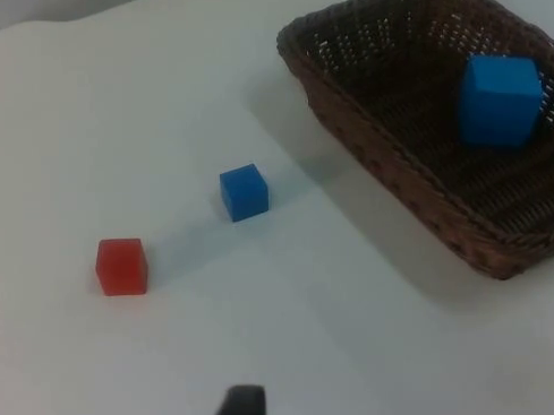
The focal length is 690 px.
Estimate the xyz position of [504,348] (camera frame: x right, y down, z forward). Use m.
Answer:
(0.147, 0.091, 0.445)

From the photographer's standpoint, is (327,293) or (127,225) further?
(127,225)

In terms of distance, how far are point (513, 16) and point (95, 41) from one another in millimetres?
390

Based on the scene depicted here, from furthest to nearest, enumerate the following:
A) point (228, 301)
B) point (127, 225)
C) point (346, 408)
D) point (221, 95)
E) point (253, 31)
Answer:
1. point (253, 31)
2. point (221, 95)
3. point (127, 225)
4. point (228, 301)
5. point (346, 408)

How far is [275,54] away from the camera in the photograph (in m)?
0.673

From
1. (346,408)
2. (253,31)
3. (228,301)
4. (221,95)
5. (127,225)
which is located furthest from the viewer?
(253,31)

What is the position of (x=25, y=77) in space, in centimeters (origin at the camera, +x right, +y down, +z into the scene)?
(-23.4, -12.1, 65.9)

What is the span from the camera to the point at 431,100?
1.971ft

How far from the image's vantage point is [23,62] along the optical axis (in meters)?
0.674

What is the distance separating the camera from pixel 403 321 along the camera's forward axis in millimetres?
462

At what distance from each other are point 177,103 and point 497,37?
28.1 centimetres

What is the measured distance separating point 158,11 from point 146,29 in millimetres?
34

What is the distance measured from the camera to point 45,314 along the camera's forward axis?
0.475 metres

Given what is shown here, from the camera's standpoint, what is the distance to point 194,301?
1.571 feet

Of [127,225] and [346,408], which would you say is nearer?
[346,408]

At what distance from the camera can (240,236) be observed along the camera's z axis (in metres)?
0.518

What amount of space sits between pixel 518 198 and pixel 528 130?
58mm

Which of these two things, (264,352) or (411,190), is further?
(411,190)

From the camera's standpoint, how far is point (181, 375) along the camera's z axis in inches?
17.27

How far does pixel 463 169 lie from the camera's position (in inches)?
21.39

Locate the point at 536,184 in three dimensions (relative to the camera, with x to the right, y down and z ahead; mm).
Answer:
(197, -17, 530)

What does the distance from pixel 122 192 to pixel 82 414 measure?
7.48 inches
